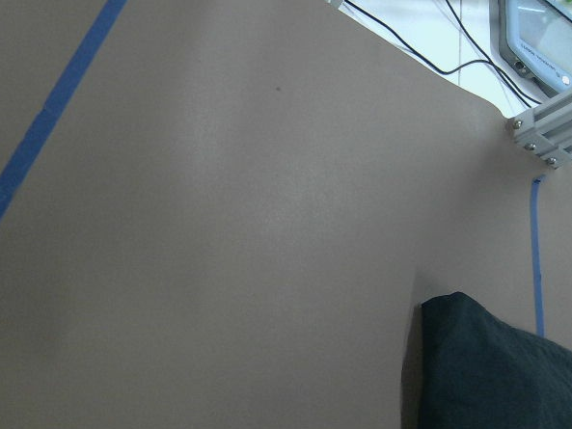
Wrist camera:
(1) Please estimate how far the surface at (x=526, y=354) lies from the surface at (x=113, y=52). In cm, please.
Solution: 34.5 cm
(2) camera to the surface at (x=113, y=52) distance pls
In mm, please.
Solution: 273 mm
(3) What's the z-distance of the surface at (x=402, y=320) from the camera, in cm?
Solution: 31.2 cm
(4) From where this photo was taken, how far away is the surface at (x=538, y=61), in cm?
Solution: 72.5 cm
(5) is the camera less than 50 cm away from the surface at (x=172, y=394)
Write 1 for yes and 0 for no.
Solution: 1
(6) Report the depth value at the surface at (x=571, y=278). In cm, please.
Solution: 42.5 cm
